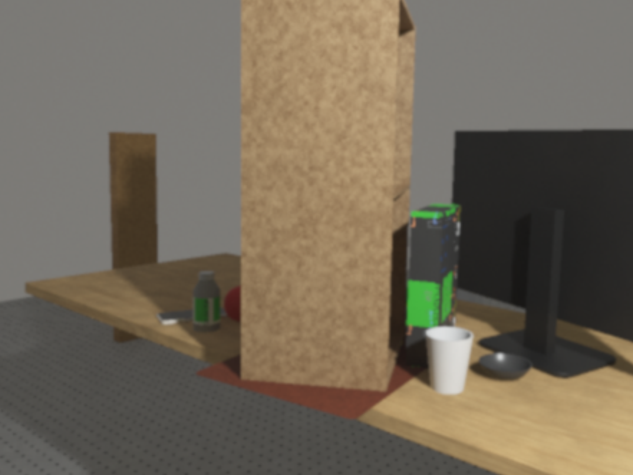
Is the monitor @ <586, 237> nearer the camera than the bottle @ <207, 303>, or is it the reverse? monitor
Find the depth of point <396, 248>. Use inches. Leave out the unit. 46.5
Need depth of the bowl @ <505, 365> from the camera. Use inches. Leave out the unit. 40.3
The monitor @ <586, 237> to point <431, 385>, how far? Use inches. Leave out the unit. 14.9
Which of point <431, 385> or point <398, 343> is the shorter distance from the camera? point <431, 385>
